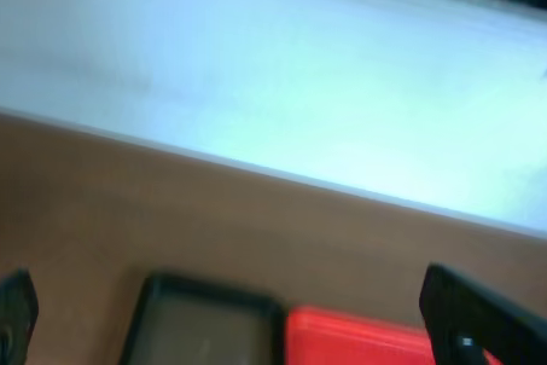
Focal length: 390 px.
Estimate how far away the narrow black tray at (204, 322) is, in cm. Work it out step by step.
Actual size ≈ 19.3 cm
Edge pixels: (133, 318), (284, 318)
Apparent size = 284 - 133 = 151 px
Distance from the camera = focal length × actual size / apparent size = 390 × 19.3 / 151 = 49.8 cm
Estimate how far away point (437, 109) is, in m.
0.68
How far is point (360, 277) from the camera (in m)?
0.64
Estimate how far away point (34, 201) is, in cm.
61.6
